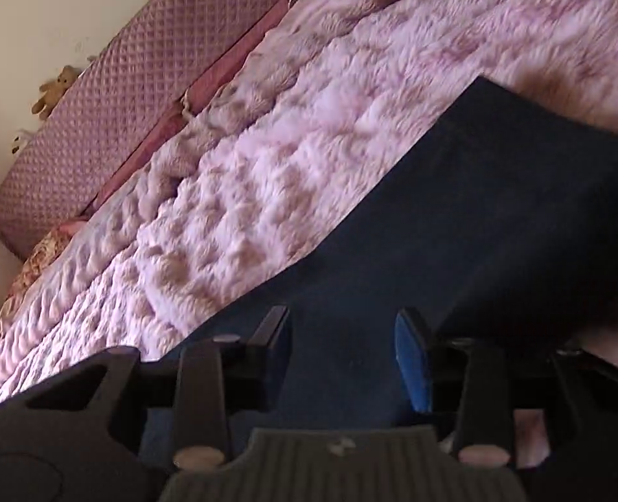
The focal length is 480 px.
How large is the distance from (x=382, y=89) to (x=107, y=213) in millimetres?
1056

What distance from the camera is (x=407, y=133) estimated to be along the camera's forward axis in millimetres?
333

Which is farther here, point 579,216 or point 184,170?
point 184,170

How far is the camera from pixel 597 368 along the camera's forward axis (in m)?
0.075

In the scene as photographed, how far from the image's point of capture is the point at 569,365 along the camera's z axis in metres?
0.078

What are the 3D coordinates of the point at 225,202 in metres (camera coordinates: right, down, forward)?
(-0.107, -0.061, 0.617)

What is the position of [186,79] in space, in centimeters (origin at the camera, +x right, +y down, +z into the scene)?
(-53.6, -72.1, 195.3)

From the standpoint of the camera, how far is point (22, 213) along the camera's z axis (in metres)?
2.191

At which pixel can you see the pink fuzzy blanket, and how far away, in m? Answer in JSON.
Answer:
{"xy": [609, 46], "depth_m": 0.202}

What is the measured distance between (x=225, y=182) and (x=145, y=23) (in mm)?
1607

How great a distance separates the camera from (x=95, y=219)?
1385 millimetres

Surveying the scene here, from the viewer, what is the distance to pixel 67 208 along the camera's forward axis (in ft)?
7.054

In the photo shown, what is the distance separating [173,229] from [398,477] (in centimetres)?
66.7

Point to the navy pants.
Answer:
[512,195]

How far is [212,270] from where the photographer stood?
1.564 ft

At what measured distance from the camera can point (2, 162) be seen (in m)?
2.294

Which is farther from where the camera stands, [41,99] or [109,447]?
[41,99]

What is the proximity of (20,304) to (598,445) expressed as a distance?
79.69 inches

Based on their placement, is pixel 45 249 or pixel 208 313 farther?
pixel 45 249
